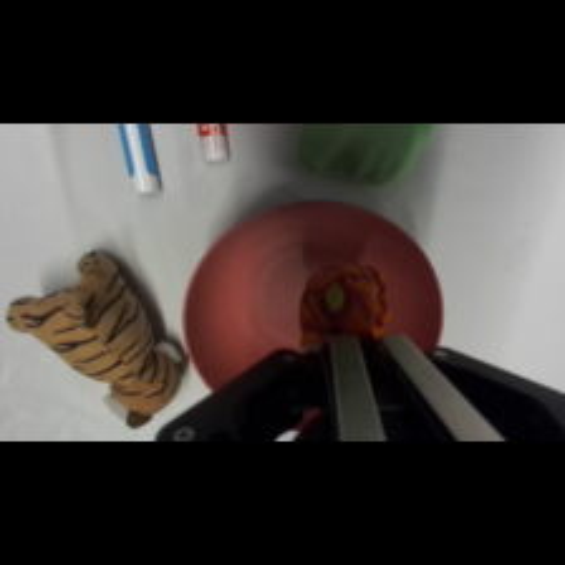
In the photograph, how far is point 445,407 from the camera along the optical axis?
77 millimetres

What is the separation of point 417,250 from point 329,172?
0.267ft

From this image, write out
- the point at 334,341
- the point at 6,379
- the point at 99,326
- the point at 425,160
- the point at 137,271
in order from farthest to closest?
the point at 6,379
the point at 137,271
the point at 425,160
the point at 99,326
the point at 334,341

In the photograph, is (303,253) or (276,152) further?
(303,253)

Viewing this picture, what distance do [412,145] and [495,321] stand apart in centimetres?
18.1

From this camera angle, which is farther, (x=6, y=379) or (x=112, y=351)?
(x=6, y=379)

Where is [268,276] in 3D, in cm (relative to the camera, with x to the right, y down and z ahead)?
(-1.2, -0.8, 24.5)

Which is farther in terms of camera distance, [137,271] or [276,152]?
[137,271]

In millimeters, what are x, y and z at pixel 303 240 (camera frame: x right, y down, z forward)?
(16, -35, 234)

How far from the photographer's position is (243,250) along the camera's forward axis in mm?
218

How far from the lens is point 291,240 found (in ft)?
0.766

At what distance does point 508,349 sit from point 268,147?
0.894 feet

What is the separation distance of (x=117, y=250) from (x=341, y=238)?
178mm

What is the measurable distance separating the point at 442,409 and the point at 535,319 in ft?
0.859

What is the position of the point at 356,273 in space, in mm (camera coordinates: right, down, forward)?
(34, -6, 143)

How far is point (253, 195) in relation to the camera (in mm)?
230

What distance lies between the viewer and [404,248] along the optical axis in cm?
19.3

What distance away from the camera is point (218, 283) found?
220 millimetres

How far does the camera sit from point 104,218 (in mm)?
237

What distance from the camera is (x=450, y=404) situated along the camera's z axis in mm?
78

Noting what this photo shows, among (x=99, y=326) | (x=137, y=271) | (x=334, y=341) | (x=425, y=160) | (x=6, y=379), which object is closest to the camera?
(x=334, y=341)

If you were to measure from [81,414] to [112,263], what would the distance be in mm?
180

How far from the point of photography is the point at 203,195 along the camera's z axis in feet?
0.755
